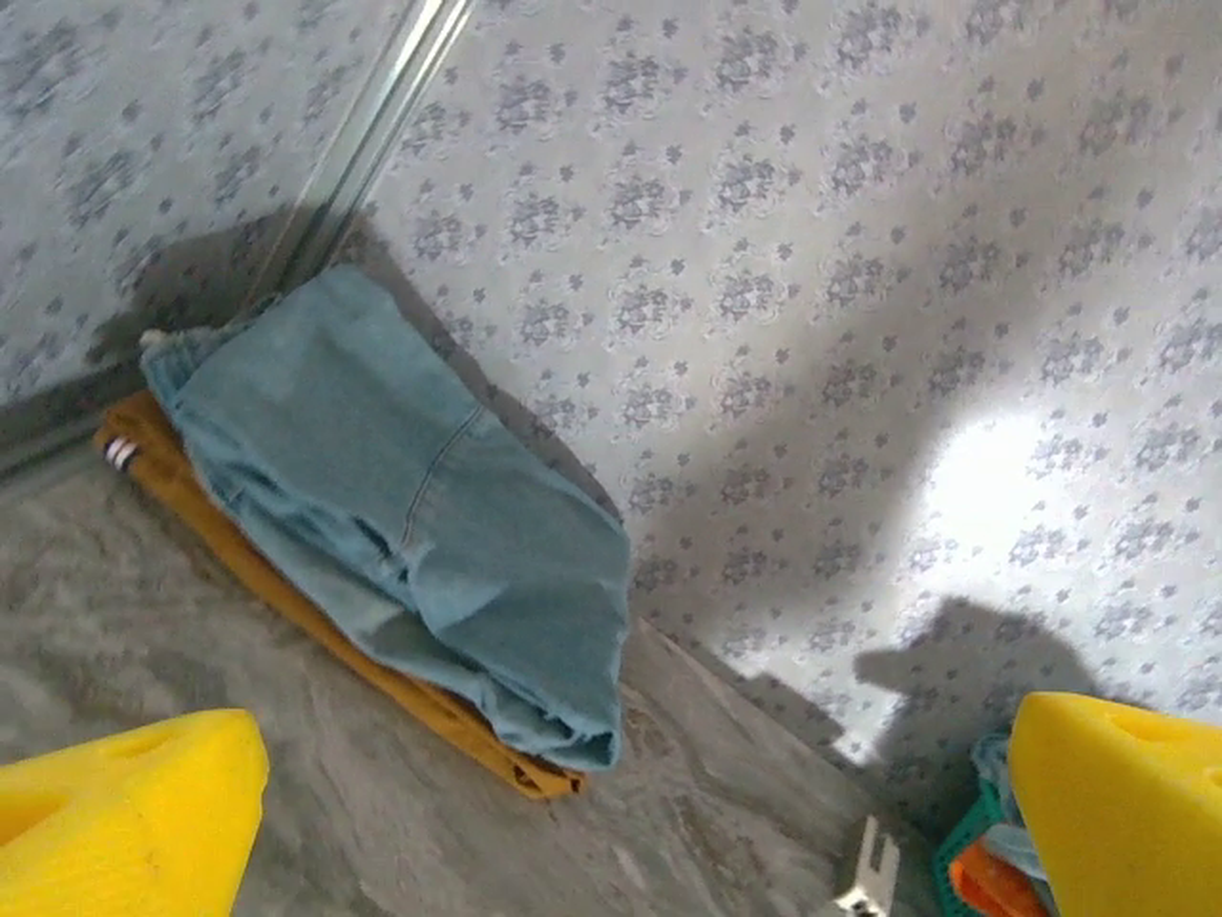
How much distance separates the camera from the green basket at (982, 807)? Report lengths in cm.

The camera is 69.9 cm from the green basket at (982, 807).

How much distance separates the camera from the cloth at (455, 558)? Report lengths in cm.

The camera is 49.8 cm from the cloth at (455, 558).

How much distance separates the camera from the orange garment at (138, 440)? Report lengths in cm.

The camera is 45.3 cm from the orange garment at (138, 440).

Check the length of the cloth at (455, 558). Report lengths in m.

0.355 m end to end.

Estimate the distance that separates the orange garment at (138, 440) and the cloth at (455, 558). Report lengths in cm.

Close to 20.5 cm.

